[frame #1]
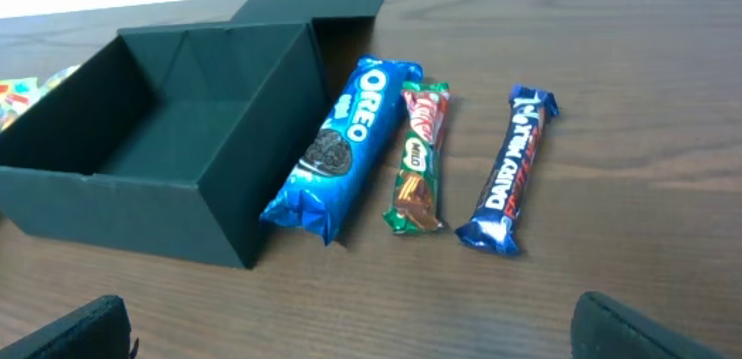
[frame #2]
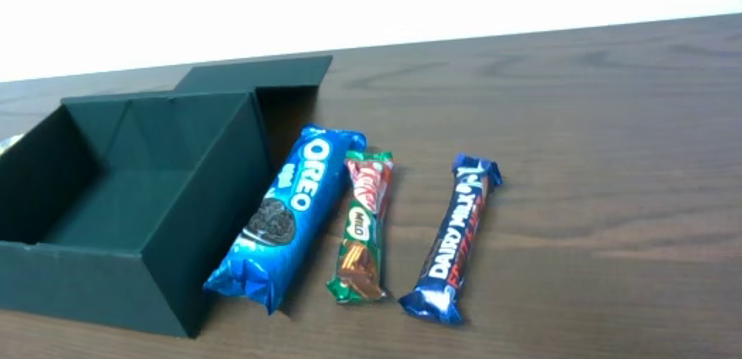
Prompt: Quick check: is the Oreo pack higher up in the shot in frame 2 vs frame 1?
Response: no

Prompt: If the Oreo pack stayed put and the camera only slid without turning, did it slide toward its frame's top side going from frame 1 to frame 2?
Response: yes

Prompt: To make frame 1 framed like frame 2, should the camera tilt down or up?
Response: up

